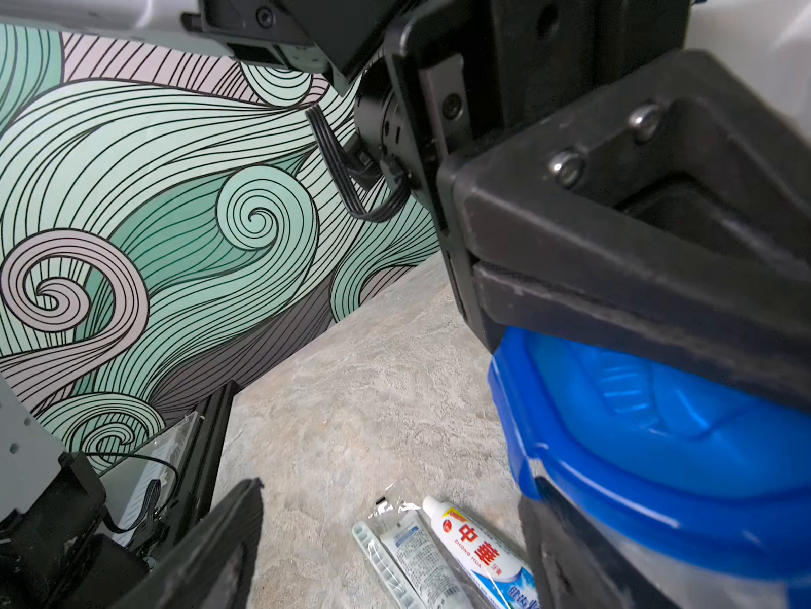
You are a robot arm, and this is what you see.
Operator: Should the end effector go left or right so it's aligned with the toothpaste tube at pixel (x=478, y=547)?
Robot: right
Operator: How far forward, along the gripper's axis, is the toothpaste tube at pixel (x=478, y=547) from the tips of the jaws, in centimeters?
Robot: 5.1
